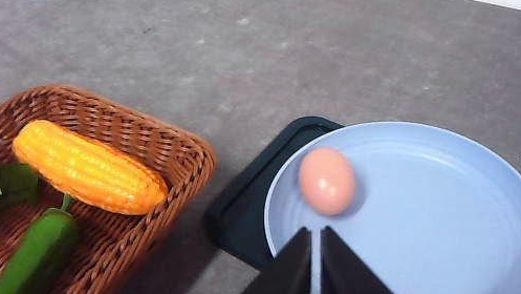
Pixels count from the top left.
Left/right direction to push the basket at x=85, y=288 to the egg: right.
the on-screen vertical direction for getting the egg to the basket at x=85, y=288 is down
